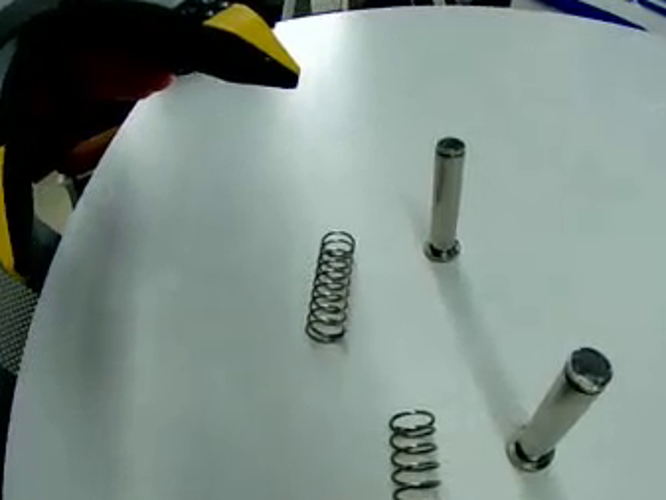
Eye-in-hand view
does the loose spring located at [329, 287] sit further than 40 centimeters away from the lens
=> No.
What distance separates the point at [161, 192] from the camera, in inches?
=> Somewhere near 10.8 inches.
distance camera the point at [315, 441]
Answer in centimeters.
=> The point at [315, 441] sits about 13.3 centimeters away.
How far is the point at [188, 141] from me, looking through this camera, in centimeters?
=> Around 32.9 centimeters.
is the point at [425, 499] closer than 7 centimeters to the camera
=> No.
